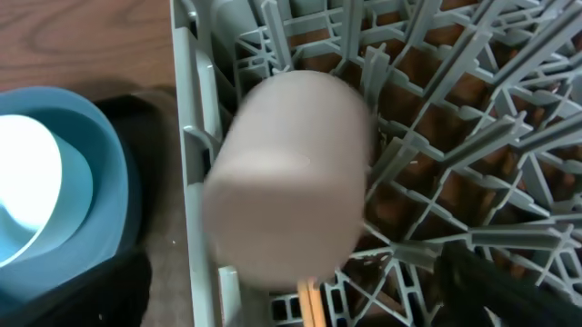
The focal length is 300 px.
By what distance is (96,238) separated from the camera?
0.817 ft

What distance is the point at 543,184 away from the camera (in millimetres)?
195

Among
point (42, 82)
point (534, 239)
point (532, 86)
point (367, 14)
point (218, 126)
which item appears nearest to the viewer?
point (534, 239)

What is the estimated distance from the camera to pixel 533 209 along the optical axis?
0.193 metres

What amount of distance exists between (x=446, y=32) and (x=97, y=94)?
1.077ft

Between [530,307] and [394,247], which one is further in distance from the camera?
[394,247]

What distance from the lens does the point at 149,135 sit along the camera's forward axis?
27.0 centimetres

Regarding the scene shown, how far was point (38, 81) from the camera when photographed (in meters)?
0.308

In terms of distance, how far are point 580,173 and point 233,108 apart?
0.245 metres

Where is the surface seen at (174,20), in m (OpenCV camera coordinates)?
(-0.067, -0.084, 0.173)

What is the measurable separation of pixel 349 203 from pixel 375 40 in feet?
0.589

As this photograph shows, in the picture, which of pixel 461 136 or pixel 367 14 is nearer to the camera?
pixel 461 136

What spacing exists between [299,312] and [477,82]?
21.8 centimetres

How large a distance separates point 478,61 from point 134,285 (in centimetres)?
26.3

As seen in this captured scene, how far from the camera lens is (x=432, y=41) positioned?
0.795 ft

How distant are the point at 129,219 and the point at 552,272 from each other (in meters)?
0.280

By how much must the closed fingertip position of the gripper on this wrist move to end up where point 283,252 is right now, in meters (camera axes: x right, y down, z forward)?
(-0.002, 0.005, 0.036)

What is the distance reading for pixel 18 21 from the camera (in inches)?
13.12

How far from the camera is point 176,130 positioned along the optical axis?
0.267 metres

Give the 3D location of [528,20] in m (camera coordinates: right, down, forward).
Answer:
(0.185, -0.109, 0.225)

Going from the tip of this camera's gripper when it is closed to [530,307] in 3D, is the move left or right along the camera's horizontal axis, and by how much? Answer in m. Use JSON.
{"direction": "right", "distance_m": 0.051}

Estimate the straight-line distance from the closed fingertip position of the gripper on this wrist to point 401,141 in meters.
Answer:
0.116

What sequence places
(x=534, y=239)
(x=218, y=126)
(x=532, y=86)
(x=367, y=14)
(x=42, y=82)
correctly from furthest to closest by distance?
(x=42, y=82) → (x=367, y=14) → (x=532, y=86) → (x=218, y=126) → (x=534, y=239)

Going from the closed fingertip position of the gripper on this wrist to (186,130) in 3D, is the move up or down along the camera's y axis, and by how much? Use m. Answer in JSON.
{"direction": "up", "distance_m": 0.051}

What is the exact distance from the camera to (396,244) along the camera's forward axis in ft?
0.643

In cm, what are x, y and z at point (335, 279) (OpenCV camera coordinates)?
(3.2, 8.1, 20.3)

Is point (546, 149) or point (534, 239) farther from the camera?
point (546, 149)
